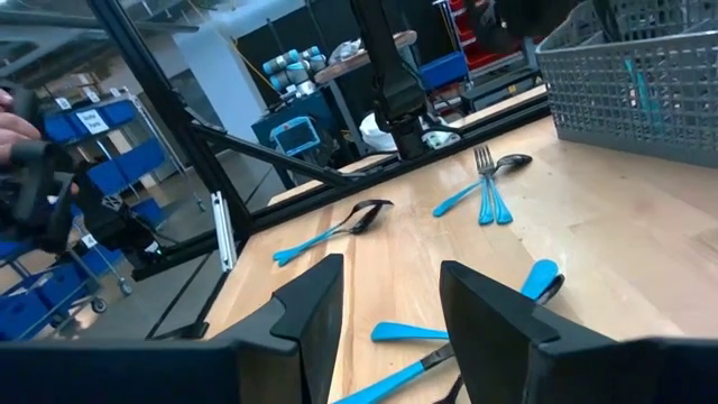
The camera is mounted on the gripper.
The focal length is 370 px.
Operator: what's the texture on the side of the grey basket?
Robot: a grid of small holes
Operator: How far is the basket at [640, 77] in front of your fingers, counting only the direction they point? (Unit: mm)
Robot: About 294 millimeters.
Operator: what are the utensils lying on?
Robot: a light wooden tabletop
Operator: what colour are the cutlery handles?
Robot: The cutlery handles are bright blue.
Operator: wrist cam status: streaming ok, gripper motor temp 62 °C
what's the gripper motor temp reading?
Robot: The gripper motor temp is 62 °C.
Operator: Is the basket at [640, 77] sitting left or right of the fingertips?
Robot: Right.
